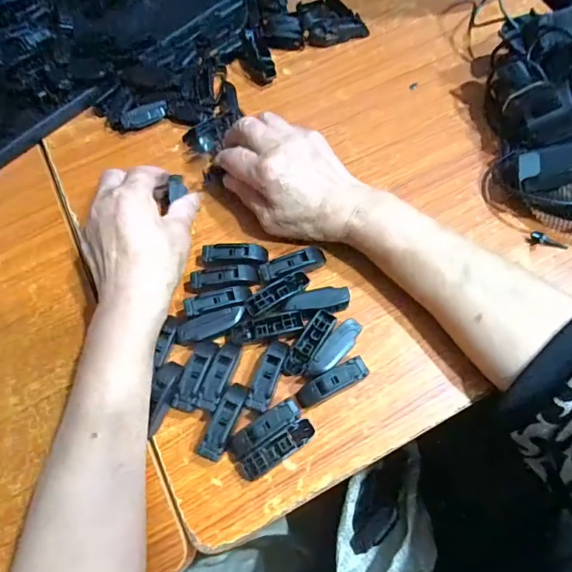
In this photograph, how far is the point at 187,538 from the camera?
0.959 ft

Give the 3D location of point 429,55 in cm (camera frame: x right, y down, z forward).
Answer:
(15.7, -25.1, 47.0)

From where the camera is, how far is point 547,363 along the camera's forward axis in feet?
0.908

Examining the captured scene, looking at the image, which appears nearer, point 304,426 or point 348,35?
point 304,426

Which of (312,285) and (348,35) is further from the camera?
(348,35)

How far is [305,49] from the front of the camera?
0.484 m

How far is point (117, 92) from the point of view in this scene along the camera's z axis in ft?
1.465

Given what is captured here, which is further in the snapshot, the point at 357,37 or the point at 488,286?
the point at 357,37

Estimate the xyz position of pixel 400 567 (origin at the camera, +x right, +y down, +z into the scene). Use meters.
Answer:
(0.098, 0.239, 0.367)

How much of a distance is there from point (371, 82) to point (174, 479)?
0.424 meters

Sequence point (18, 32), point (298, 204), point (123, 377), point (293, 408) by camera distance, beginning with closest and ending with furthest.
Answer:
point (123, 377)
point (293, 408)
point (298, 204)
point (18, 32)

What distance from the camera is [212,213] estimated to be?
1.320 feet

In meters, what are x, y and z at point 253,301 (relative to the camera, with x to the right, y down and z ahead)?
(-0.026, 0.012, 0.348)

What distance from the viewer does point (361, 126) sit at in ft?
1.432

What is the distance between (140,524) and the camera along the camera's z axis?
274 mm

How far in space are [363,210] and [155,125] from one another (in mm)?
252

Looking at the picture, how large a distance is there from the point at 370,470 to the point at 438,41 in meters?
0.465

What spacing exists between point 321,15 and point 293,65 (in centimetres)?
6.8

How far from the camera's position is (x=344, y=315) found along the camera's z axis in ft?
1.151

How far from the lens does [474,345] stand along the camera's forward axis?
306 mm

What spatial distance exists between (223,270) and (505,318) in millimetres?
215

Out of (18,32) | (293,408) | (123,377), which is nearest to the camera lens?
(123,377)

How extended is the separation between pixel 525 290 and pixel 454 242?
0.197 ft
